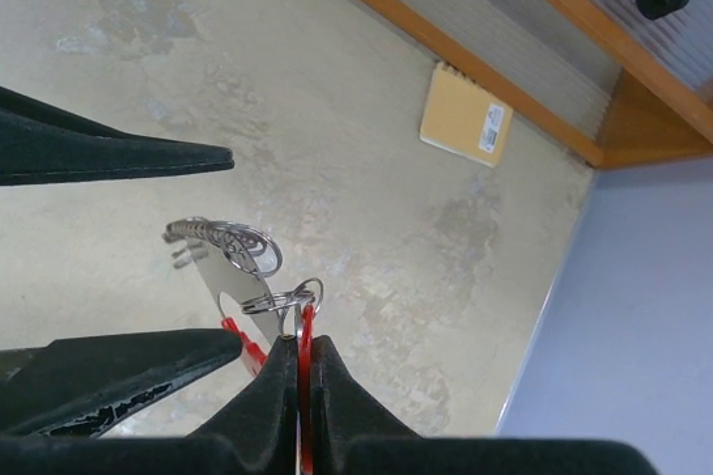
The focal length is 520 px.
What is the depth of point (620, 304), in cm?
58.5
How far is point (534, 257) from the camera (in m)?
0.61
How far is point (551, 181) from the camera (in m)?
0.61
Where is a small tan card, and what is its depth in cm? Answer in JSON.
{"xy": [466, 115], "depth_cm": 54.8}
